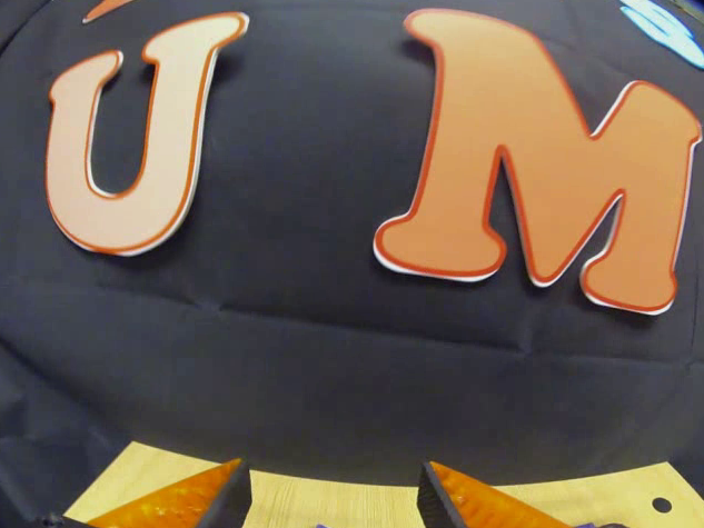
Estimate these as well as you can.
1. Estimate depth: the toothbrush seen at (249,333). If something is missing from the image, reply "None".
None
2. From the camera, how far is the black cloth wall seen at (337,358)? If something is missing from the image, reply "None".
around 28.7 cm
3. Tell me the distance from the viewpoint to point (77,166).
around 22.5 cm
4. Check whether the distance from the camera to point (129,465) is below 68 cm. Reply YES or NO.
YES
